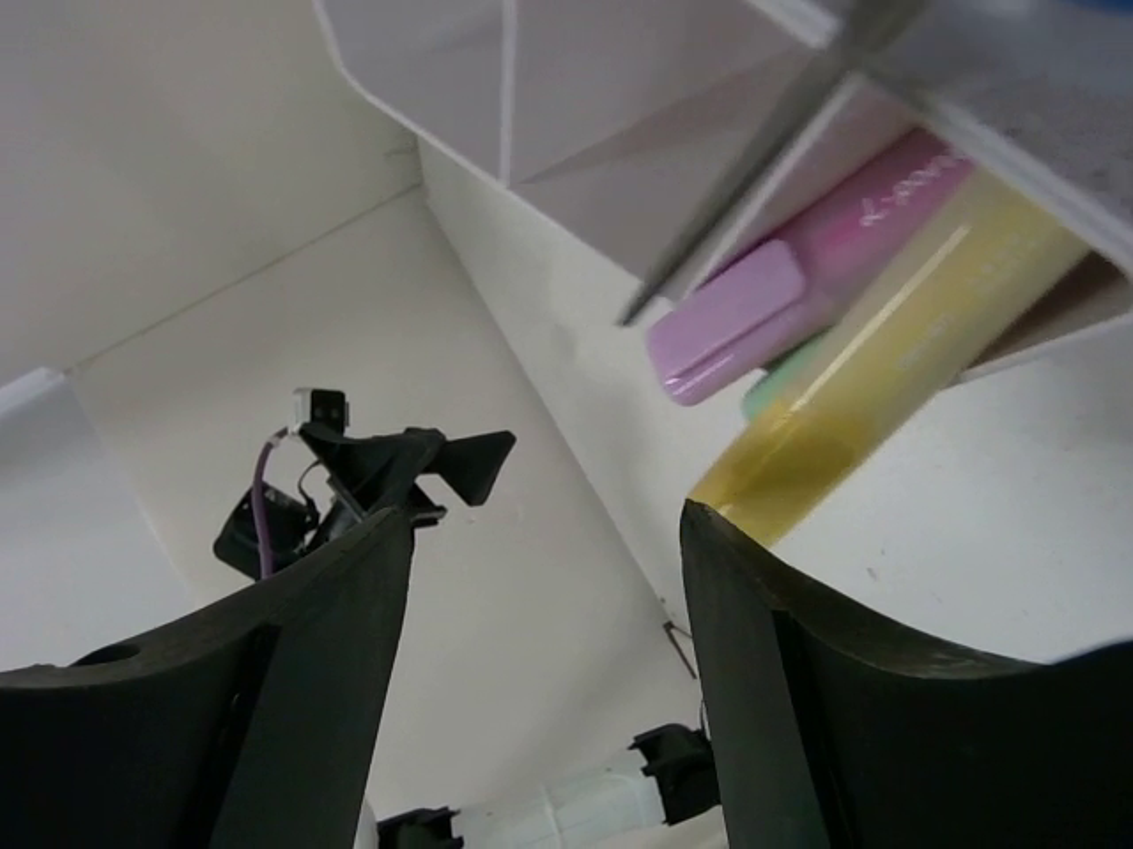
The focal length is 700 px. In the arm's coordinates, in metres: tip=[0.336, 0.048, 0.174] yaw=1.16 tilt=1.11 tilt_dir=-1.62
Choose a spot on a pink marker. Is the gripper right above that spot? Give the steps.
Pink marker: pixel (792, 287)
Where the gripper would land: (751, 410)
Offset right in the picture ≈ -0.013 m, ignoring height (the point only appears right of the landing spot because of the viewpoint)
Offset up in the picture ≈ 0.023 m
Picture right, in the arm's axes = (cos(yaw), sin(yaw)) = (cos(1.16), sin(1.16)) = (0.399, 0.917)
Picture up, in the arm's axes = (-sin(yaw), cos(yaw)) = (-0.917, 0.399)
Move = offset right * picture right + offset up * picture up = -0.013 * (0.399, 0.917) + 0.023 * (-0.917, 0.399) = (-0.026, -0.003) m
New position = tip + move = (0.336, 0.048) + (-0.026, -0.003) = (0.310, 0.045) m
Length of the move = sqrt((-0.026)^2 + (-0.003)^2) = 0.026 m
Lined up (within 0.02 m)? 0.026 >= 0.02, so no
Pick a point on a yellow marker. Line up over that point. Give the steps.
Yellow marker: pixel (994, 252)
Where the gripper would land: (751, 410)
Offset right in the picture ≈ 0.010 m
Offset up in the picture ≈ 0.057 m
Picture right, in the arm's axes = (cos(yaw), sin(yaw)) = (cos(1.16), sin(1.16)) = (0.399, 0.917)
Picture up, in the arm's axes = (-sin(yaw), cos(yaw)) = (-0.917, 0.399)
Move = offset right * picture right + offset up * picture up = 0.010 * (0.399, 0.917) + 0.057 * (-0.917, 0.399) = (-0.048, 0.032) m
New position = tip + move = (0.336, 0.048) + (-0.048, 0.032) = (0.288, 0.080) m
Length of the move = sqrt((-0.048)^2 + 0.032^2) = 0.058 m
Lined up before moving (within 0.02 m)? 0.058 >= 0.02, so no
